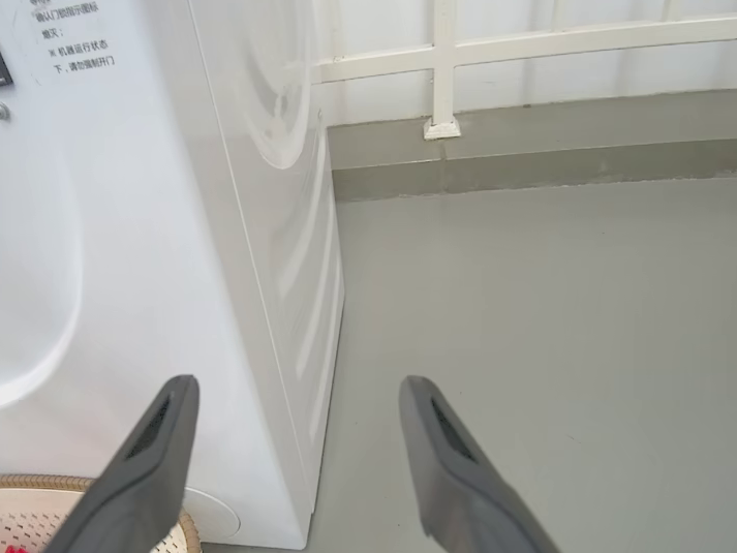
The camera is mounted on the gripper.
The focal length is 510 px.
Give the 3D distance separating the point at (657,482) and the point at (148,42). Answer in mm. 585 millimeters
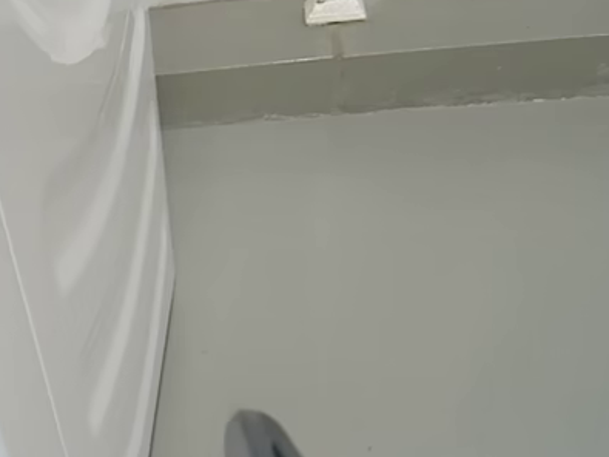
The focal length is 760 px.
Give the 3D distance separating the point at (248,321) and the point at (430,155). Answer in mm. 318 millimeters
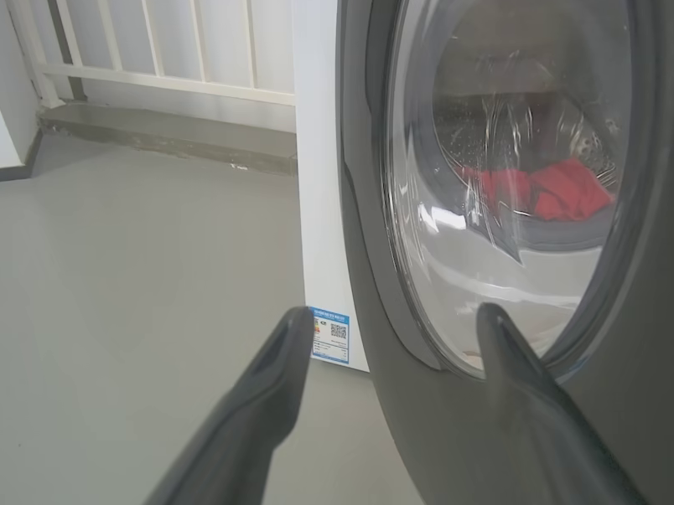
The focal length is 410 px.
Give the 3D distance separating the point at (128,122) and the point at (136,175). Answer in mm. 234 millimeters
